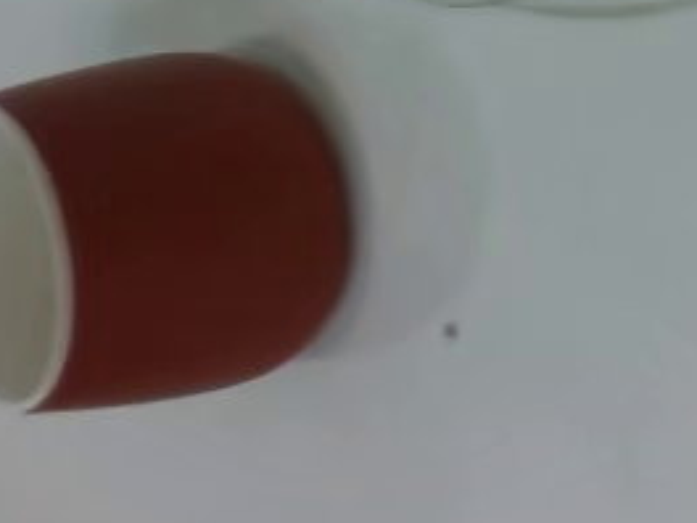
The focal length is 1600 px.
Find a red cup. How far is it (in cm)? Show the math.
Location: (141, 217)
Edge pixels: (115, 65), (168, 396)
Apparent size = √((168 − 115)² + (396 − 65)²) = 335 px
Real size ≈ 8.8 cm
Depth = focal length × real size / apparent size = 1600 × 8.8 / 335 = 42.0 cm
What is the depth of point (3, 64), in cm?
58.3
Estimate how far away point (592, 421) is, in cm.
38.4
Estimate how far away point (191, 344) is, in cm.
40.8
